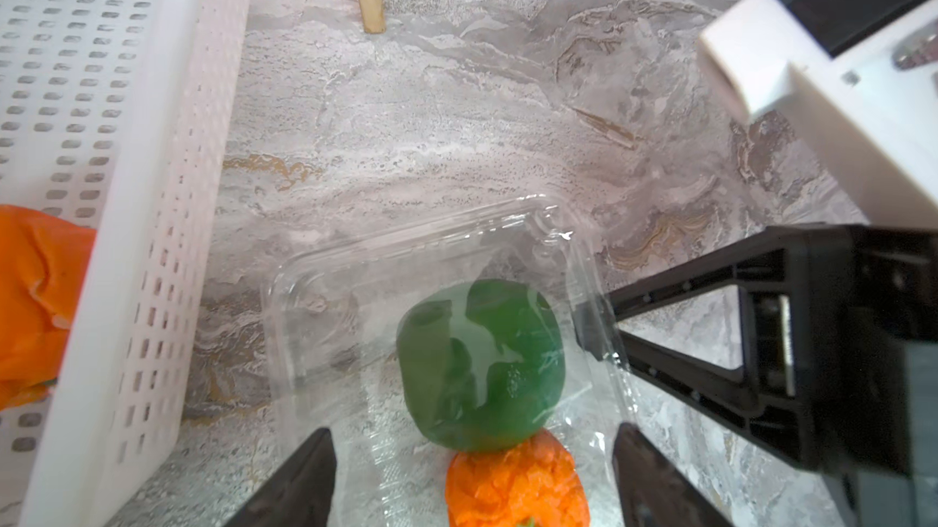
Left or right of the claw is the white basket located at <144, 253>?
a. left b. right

a

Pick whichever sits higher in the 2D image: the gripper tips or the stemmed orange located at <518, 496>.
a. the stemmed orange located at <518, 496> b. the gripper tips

b

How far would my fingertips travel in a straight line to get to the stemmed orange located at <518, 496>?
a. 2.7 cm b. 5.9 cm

b

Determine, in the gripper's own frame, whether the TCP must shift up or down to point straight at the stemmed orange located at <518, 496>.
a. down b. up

a

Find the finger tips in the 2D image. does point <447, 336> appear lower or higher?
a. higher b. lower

a

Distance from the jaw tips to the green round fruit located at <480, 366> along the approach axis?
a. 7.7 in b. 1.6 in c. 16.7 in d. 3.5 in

b

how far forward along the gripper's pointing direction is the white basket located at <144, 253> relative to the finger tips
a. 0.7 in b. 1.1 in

b

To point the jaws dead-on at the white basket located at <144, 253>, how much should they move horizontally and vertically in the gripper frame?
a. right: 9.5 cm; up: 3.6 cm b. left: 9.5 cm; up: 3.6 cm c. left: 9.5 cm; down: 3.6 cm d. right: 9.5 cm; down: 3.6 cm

b

